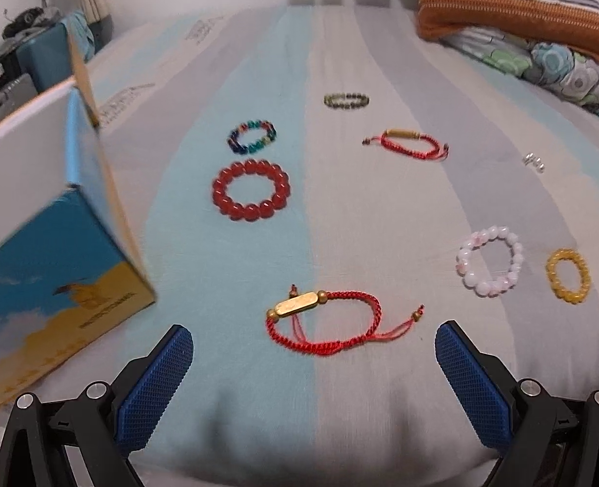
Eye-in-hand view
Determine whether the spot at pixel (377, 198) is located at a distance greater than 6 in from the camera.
Yes
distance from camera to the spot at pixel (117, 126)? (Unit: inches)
~15.7 in
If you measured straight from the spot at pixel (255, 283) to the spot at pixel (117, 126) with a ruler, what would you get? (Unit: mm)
~394 mm
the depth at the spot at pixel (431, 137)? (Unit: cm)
~31.6 cm
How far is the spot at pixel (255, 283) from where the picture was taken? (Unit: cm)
~21.6 cm
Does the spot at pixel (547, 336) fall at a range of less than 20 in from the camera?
Yes
